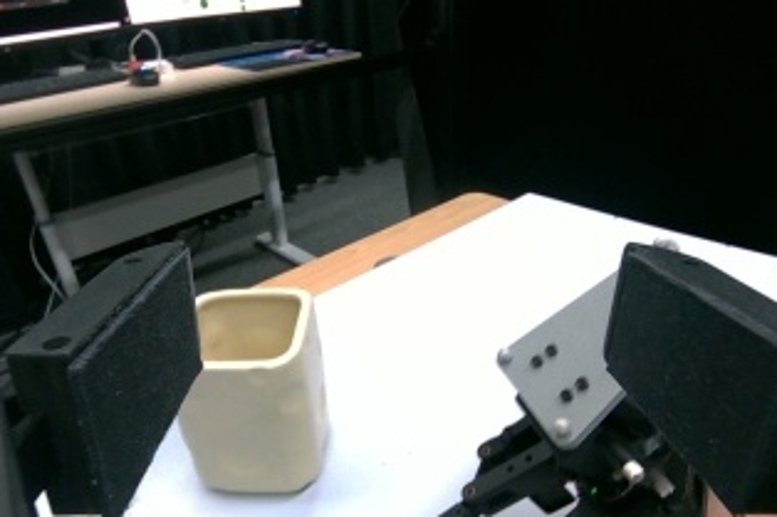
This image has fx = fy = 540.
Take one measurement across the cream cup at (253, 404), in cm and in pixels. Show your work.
Real span ~ 12.8 cm
Opposite edges: (253, 288), (253, 493)
Span in pixels = 493 - 288 = 205 px
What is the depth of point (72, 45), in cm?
150.0
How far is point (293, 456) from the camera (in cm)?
31.9
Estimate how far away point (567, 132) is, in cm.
144.3
